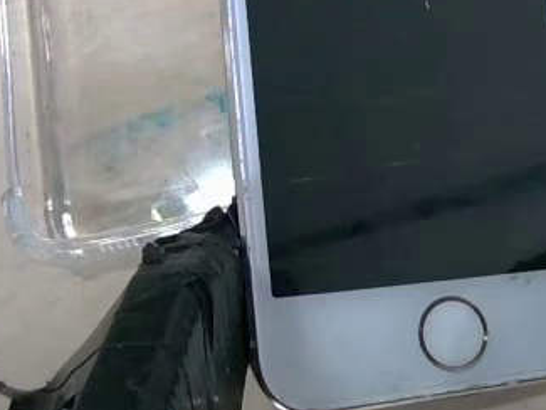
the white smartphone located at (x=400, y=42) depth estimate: 102 mm.
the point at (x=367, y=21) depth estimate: 103 mm.
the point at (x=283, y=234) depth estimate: 95 mm.
